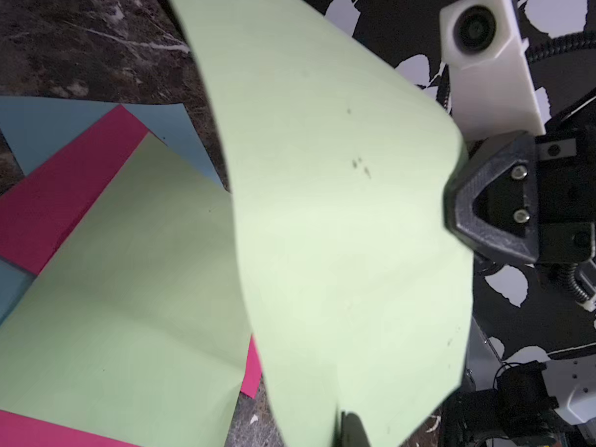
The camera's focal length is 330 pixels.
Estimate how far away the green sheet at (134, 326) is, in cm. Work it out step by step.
Real size ≈ 15.3 cm
Edges: (49, 262), (235, 403)
Apparent size = √((235 - 49)² + (403 - 262)²) = 233 px
Distance from the camera = focal length × real size / apparent size = 330 × 15.3 / 233 = 21.7 cm
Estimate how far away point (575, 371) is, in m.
0.404
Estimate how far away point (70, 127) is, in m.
0.241
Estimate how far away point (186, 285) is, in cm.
26.1
